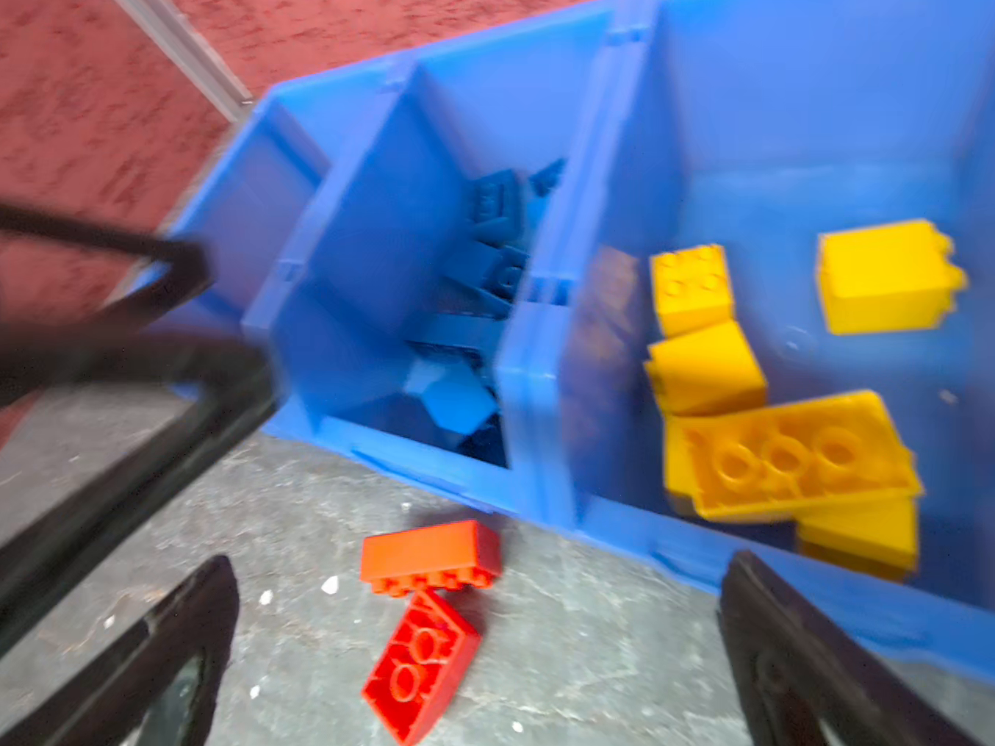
**Question:** How much must you move, and which ways, to put your fingers on the yellow lego at [888, 278]?
**Answer:** Right by 6.8 inches; up by 0.3 inches; forward by 5.0 inches

**Question:** Quick check: fingertips to the yellow brick at [702, 367], along the approach axis, how far?
**Answer:** Approx. 4.9 inches

**Question:** Would you need to slide right to line up with the yellow brick at [702, 367]?
**Answer:** Yes

